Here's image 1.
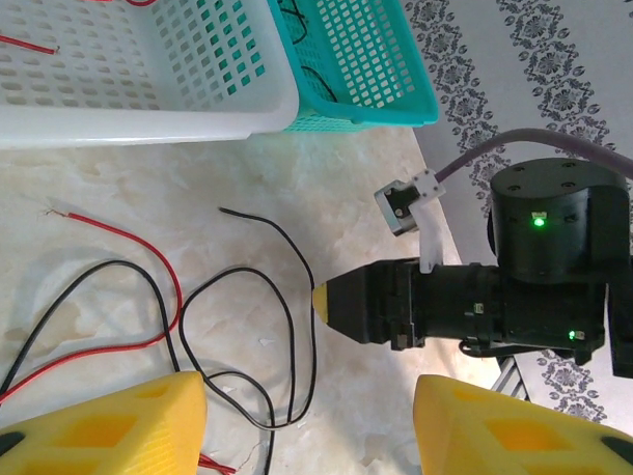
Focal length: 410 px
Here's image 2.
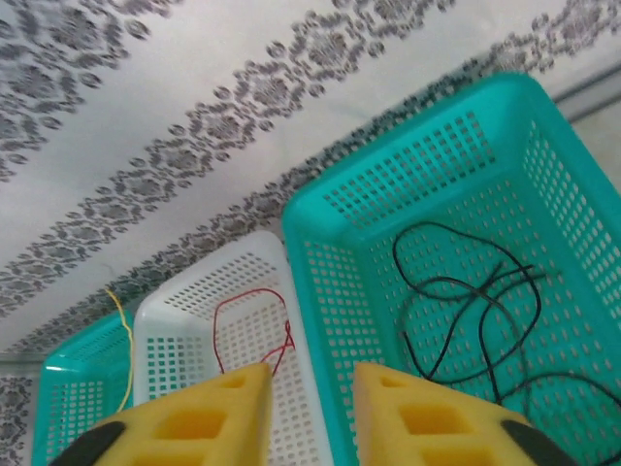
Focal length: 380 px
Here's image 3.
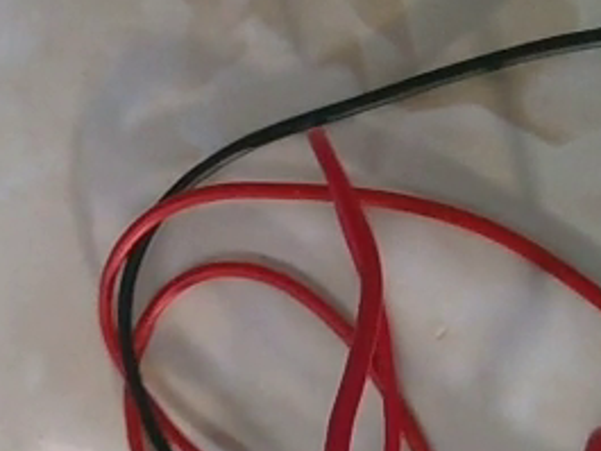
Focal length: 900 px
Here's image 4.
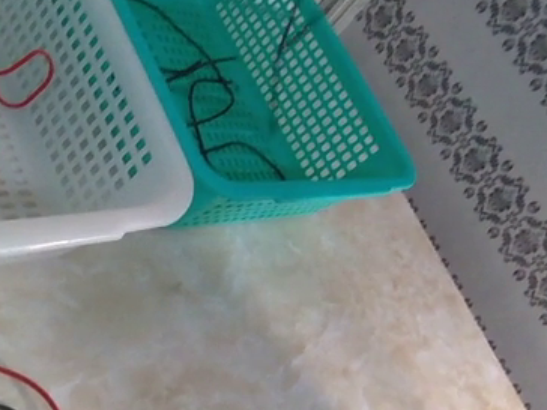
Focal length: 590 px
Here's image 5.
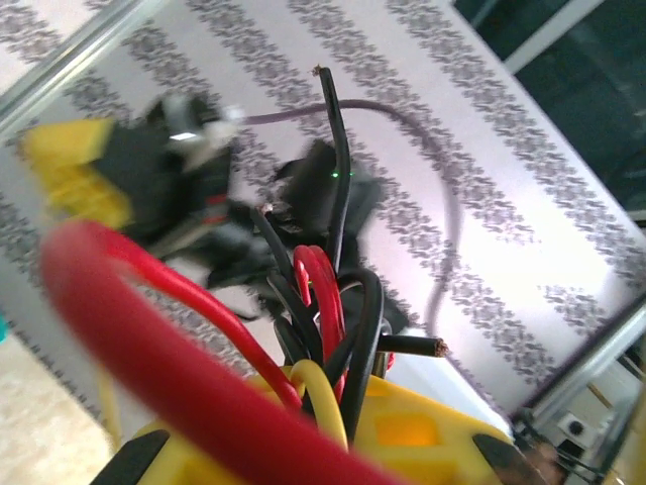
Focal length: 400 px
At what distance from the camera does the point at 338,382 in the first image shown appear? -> about 39.0 cm
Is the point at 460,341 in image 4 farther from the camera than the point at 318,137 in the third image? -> yes
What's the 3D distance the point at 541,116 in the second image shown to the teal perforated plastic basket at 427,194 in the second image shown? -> about 14.6 cm
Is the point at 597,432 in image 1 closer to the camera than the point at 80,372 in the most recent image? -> yes
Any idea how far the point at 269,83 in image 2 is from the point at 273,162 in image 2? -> about 10.4 cm
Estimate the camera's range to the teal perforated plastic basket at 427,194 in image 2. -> about 42.0 cm
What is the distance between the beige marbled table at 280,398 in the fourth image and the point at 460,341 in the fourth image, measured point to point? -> about 27.9 cm
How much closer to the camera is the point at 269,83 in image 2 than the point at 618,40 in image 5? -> 158.0 cm
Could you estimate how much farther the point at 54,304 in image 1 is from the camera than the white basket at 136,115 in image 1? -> about 4.1 cm
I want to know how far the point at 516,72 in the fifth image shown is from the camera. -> about 215.9 cm
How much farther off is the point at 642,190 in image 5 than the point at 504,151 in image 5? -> about 161.0 cm
